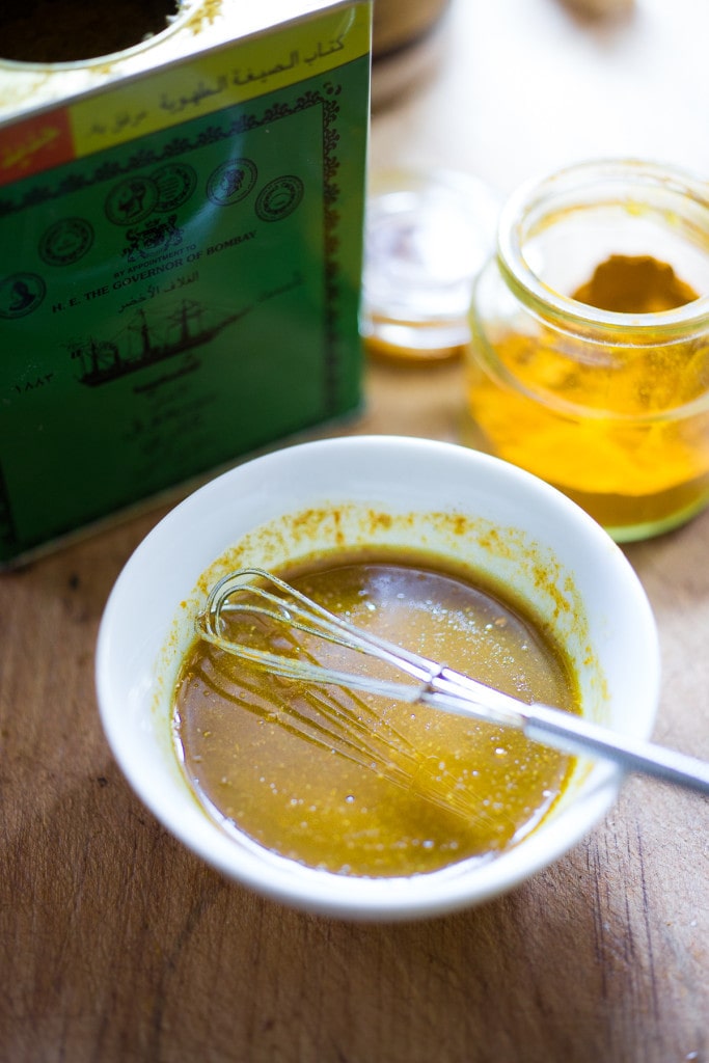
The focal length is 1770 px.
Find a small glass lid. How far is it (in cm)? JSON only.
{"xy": [424, 260], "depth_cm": 53.4}
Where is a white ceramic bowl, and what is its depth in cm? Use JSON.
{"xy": [414, 514], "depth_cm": 44.6}
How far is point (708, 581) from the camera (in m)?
0.472
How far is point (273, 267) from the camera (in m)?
0.443
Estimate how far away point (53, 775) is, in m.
0.433
